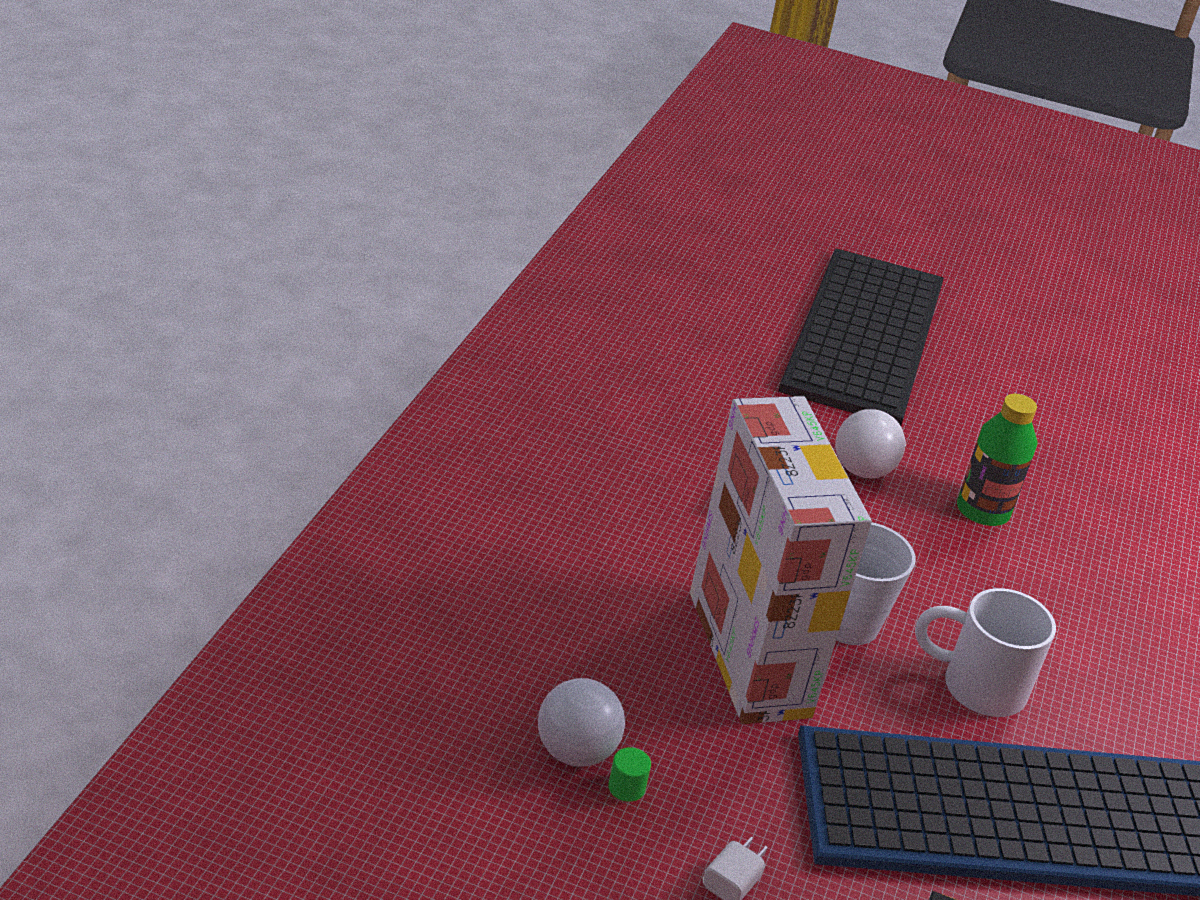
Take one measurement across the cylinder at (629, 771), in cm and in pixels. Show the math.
Real size ≈ 4.0 cm
Opposite edges: (624, 800), (634, 748)
Size in the image = √((634 − 624)² + (800 − 748)²) = 53 px
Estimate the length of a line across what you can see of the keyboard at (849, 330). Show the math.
Real size ≈ 13.0 cm
Opposite edges: (806, 318), (922, 352)
Size in the image = √((922 − 806)² + (352 − 318)²) = 121 px
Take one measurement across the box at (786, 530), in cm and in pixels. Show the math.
Real size ≈ 25.5 cm
Opposite edges: (744, 723), (812, 412)
Size in the image = √((812 − 744)² + (723 − 412)²) = 318 px
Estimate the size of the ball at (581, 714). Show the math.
Real size ≈ 6.6 cm
Opposite edges: (581, 678), (581, 766)
Size in the image = 766 − 678 = 88 px
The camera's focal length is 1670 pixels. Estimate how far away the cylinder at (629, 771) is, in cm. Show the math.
Distance from the camera = focal length × real size / size in the image = 1670 × 4.0 / 53 = 126.0 cm
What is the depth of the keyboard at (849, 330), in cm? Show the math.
Distance from the camera = focal length × real size / size in the image = 1670 × 13.0 / 121 = 179.4 cm
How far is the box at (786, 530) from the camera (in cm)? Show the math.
Distance from the camera = focal length × real size / size in the image = 1670 × 25.5 / 318 = 133.9 cm
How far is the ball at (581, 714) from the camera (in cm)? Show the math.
Distance from the camera = focal length × real size / size in the image = 1670 × 6.6 / 88 = 125.2 cm
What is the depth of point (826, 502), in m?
1.24
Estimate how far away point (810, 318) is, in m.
1.82
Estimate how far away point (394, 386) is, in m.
2.78
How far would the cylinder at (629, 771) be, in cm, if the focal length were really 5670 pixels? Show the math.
Distance from the camera = focal length × real size / size in the image = 5670 × 4.0 / 53 = 427.9 cm
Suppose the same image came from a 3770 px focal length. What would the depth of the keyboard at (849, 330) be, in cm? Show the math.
Distance from the camera = focal length × real size / size in the image = 3770 × 13.0 / 121 = 405.0 cm
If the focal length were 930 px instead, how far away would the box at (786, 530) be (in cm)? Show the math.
Distance from the camera = focal length × real size / size in the image = 930 × 25.5 / 318 = 74.6 cm
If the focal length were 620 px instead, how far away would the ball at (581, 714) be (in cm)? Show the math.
Distance from the camera = focal length × real size / size in the image = 620 × 6.6 / 88 = 46.5 cm
